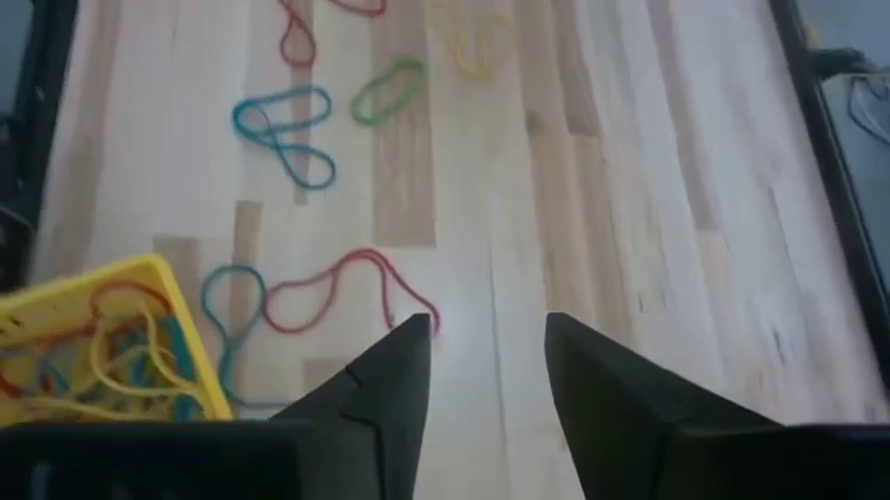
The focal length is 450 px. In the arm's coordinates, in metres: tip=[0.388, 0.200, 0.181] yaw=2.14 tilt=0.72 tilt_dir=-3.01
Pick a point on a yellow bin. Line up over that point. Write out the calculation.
Yellow bin: pixel (47, 310)
Spot straight below the gripper: (356, 361)
Offset right in the picture ≈ -0.147 m
Offset up in the picture ≈ 0.018 m
Picture right, in the arm's axes = (cos(yaw), sin(yaw)) = (cos(2.14), sin(2.14)) = (-0.539, 0.842)
Picture up, in the arm's axes = (-sin(yaw), cos(yaw)) = (-0.842, -0.539)
Move = offset right × picture right + offset up × picture up = -0.147 × (-0.539, 0.842) + 0.018 × (-0.842, -0.539) = (0.064, -0.133) m
Target = tip + move = (0.388, 0.200) + (0.064, -0.133) = (0.452, 0.067) m
Distance to move = √(0.064² + (-0.133)²) = 0.148 m
Lined up before the move (within 0.02 m)? 0.148 ≥ 0.02, so no
